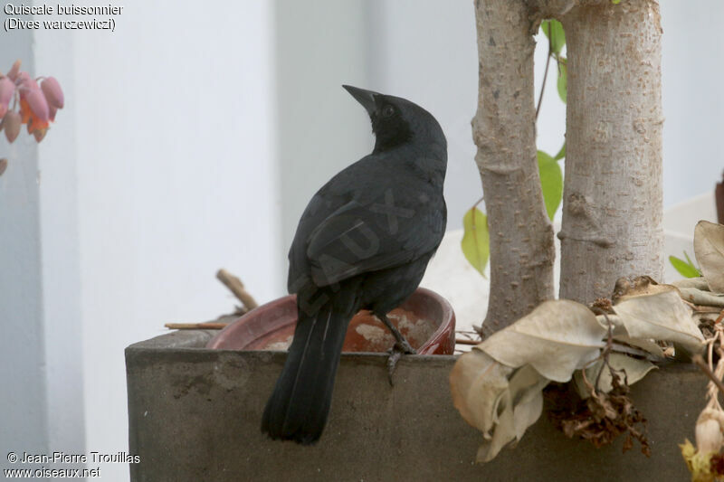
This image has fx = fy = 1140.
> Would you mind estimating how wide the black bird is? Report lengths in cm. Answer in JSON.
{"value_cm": 9.2}
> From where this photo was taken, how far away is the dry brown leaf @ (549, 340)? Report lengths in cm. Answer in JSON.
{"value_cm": 64.3}
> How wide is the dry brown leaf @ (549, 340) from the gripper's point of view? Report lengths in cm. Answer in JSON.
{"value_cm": 4.5}
